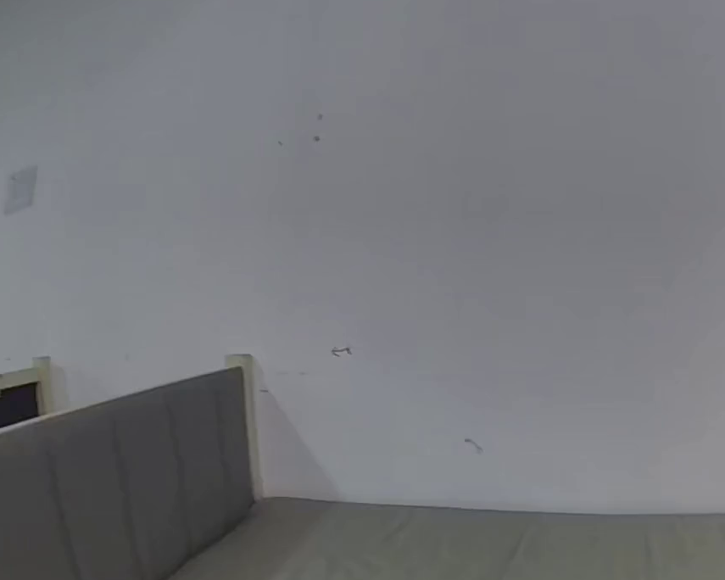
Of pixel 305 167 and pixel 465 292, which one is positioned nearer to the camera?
pixel 465 292

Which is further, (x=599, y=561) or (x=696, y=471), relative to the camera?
(x=696, y=471)

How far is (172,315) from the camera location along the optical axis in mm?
1370

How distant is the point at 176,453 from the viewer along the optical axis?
92.6 centimetres

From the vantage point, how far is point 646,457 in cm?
95.4

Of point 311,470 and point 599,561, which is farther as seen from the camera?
point 311,470

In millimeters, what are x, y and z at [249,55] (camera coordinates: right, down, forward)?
(-357, -686, 1332)

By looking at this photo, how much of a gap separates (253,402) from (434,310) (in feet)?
1.782

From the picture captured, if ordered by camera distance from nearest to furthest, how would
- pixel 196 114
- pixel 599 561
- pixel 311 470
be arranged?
pixel 599 561
pixel 311 470
pixel 196 114

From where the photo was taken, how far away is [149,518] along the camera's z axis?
810 mm

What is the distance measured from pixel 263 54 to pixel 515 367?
1.112 meters

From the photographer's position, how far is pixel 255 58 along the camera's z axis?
1325mm

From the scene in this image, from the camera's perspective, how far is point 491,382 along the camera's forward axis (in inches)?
42.65

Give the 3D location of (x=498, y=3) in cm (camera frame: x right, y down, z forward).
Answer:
(29.0, -76.3, 111.3)

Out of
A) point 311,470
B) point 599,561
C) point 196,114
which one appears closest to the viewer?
point 599,561

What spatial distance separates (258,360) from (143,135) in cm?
82.0

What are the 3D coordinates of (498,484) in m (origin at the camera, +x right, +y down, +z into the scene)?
(0.319, 0.469, 1.065)

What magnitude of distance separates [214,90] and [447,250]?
855mm

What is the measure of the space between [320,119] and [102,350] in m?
0.967

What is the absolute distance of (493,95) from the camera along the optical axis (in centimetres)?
110.7

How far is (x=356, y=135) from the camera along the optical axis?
121.3 cm

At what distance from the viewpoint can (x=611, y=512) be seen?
96.9cm

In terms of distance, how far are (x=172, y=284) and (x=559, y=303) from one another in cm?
105.2
